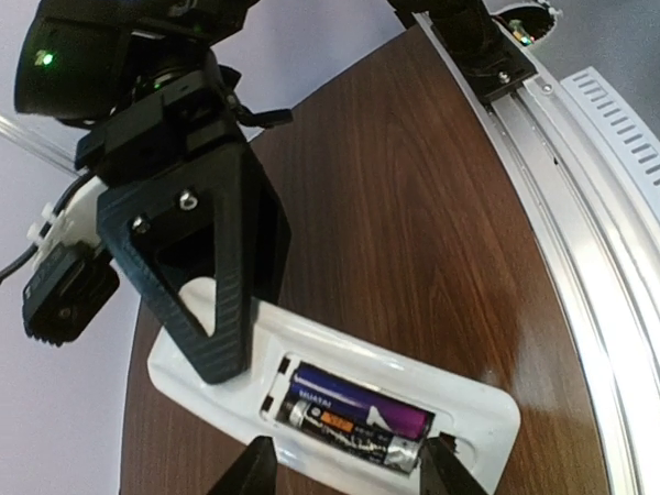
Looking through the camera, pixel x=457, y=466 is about 7.0 centimetres away.
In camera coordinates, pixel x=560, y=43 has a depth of 29.2 centimetres.
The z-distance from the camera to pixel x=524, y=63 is 30.4 centimetres.
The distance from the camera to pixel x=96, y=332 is 64.1 centimetres.
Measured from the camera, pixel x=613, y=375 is 17.1 centimetres away.
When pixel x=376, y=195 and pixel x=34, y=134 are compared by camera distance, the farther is pixel x=34, y=134.
